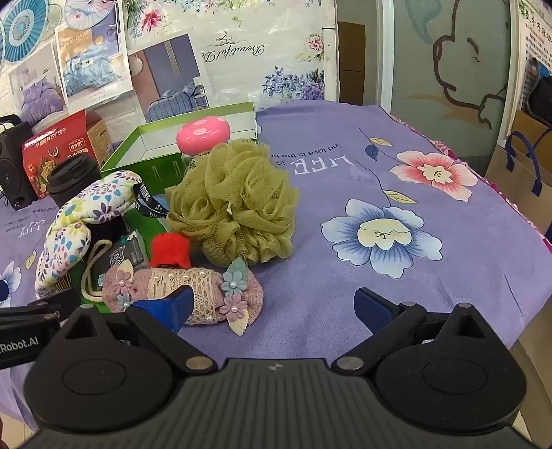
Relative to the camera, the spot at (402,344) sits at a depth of 6.6 cm.
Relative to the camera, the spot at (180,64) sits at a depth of 47.4 cm.
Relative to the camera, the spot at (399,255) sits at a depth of 24.4 cm.
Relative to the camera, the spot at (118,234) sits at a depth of 23.6 cm.
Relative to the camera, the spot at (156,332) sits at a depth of 6.7 cm.
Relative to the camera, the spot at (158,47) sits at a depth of 43.2 cm.
